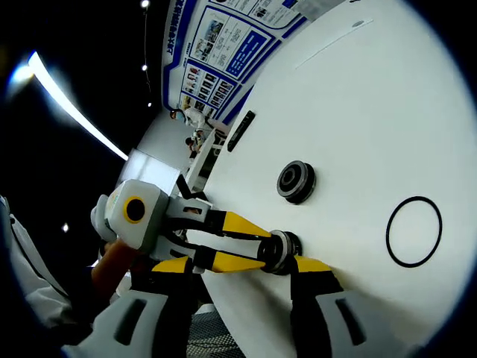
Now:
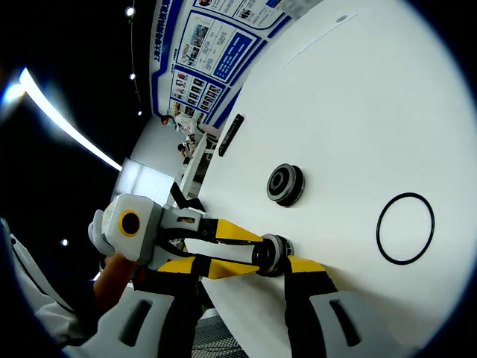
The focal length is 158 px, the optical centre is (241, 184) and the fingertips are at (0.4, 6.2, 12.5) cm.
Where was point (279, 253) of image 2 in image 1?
[287, 250]
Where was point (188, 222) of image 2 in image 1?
[194, 213]
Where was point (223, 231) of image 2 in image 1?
[230, 224]
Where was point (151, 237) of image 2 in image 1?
[155, 225]
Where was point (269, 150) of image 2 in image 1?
[280, 147]
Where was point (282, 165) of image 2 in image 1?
[294, 162]
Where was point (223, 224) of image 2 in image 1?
[231, 216]
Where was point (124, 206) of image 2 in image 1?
[130, 191]
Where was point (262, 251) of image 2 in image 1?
[269, 247]
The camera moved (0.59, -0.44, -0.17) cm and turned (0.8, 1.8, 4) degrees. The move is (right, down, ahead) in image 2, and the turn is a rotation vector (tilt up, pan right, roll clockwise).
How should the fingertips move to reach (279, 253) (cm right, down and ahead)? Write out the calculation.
Match in image 1: (287, 250)
Lens distortion: small
Corrected for the turn = (287, 250) rotated by (-0.8, -1.8, -4) degrees = (286, 249)
Parallax in x = 286 - 279 = 7 px, too small to triangulate
Depth by eye ≈ 12.2 cm
Right of the camera ≈ 3.2 cm
Down from the camera ≈ 5.8 cm
From the fingertips = (right, down, depth) - fingertips = (3.2, 5.8, 12.2) - (0.4, 6.2, 12.5) = (2.8, -0.4, -0.3) cm
Would closing now pinch that exact spot? maybe
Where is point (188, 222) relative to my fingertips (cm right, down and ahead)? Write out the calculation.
Match in image 1: (194, 213)
Lens distortion: small
Corrected for the turn = (194, 213) rotated by (-0.8, -1.8, -4) degrees = (191, 219)
Parallax in x = 191 - 188 = 3 px, too small to triangulate
Depth by eye ≈ 16.5 cm
Right of the camera ≈ -5.9 cm
Down from the camera ≈ 4.2 cm
From the fingertips = (right, down, depth) - fingertips = (-5.9, 4.2, 16.5) - (0.4, 6.2, 12.5) = (-6.3, -2.0, 4.0) cm
Would closing now pinch that exact spot? no
